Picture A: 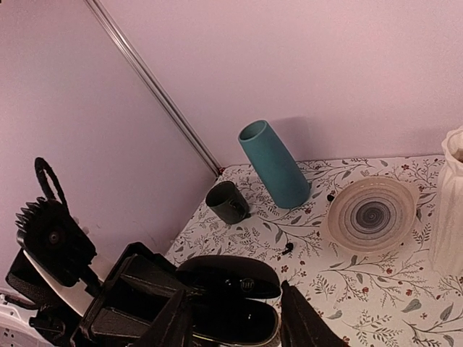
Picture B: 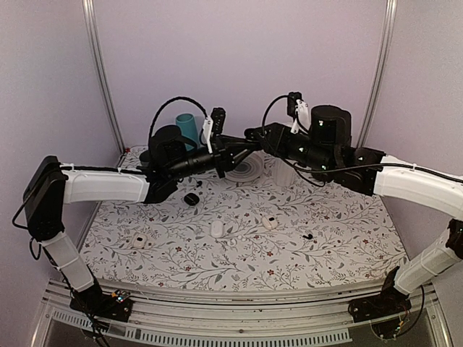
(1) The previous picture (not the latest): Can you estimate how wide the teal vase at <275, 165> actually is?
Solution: Around 8.6 cm, I'd say.
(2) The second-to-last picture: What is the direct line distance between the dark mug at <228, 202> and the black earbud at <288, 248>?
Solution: It's about 18.6 cm.
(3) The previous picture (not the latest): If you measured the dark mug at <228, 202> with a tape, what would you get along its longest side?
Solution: It comes to about 11.7 cm.
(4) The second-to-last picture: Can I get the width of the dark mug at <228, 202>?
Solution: Probably around 8.3 cm.
